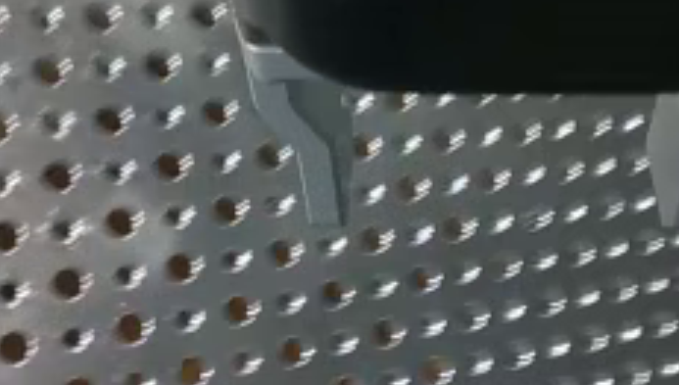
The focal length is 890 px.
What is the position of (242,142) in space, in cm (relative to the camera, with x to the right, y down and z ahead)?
(-2.8, -1.5, 26.3)

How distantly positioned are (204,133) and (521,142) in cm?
10.3

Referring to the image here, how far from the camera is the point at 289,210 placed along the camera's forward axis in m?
0.266

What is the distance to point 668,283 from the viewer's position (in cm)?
30.2

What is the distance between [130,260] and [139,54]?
5.7 cm

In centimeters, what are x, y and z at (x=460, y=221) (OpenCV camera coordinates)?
(3.8, 0.9, 28.1)

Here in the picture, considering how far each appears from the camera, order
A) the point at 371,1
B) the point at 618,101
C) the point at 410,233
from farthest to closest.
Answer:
the point at 618,101 → the point at 410,233 → the point at 371,1

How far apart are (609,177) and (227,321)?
5.39 inches

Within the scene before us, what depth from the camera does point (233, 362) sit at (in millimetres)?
256

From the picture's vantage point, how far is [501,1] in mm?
82

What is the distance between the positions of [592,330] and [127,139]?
6.24 inches

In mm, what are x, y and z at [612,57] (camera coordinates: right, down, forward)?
(27, -14, 87)

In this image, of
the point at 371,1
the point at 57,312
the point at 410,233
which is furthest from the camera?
the point at 410,233

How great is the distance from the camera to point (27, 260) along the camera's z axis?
24.4 cm

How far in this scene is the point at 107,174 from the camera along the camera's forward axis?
0.827 feet

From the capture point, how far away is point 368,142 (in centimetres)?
27.5

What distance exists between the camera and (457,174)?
282 mm

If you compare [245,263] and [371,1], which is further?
[245,263]

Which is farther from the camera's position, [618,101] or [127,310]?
[618,101]

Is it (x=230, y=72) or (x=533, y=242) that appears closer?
(x=230, y=72)

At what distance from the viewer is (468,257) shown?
281 mm

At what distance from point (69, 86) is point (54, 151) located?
0.018 metres

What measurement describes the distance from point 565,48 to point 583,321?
22.0 centimetres
